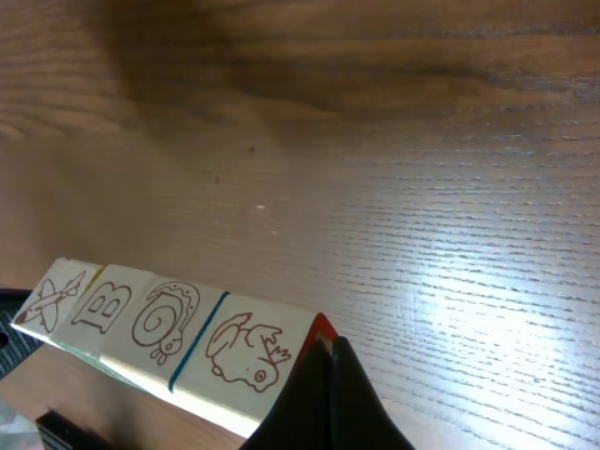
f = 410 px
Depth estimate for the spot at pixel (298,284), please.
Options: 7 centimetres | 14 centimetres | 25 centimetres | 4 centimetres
25 centimetres
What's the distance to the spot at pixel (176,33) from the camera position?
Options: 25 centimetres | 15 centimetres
25 centimetres
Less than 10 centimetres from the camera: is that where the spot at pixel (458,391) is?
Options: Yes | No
No
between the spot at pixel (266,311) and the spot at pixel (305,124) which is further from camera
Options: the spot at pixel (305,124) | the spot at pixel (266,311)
the spot at pixel (305,124)
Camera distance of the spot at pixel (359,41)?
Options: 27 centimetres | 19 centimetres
19 centimetres
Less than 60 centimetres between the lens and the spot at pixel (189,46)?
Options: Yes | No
Yes
